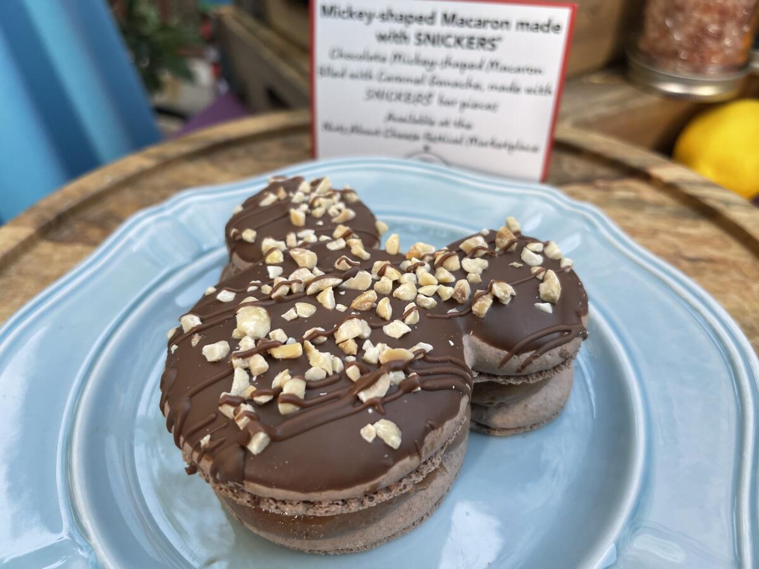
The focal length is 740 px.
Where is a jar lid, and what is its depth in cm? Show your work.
Pixel: (684, 82)
Opposite edges: (627, 73), (739, 91)
Size in pixels = sqrt((739 - 627)^2 + (91 - 73)^2) = 113 px
Physical size ≈ 6.8 cm
Distance from the camera = focal length * physical size / size in pixels = 740 * 6.8 / 113 = 44.5 cm
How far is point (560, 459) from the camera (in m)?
0.280
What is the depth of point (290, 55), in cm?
53.8
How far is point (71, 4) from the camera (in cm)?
45.9
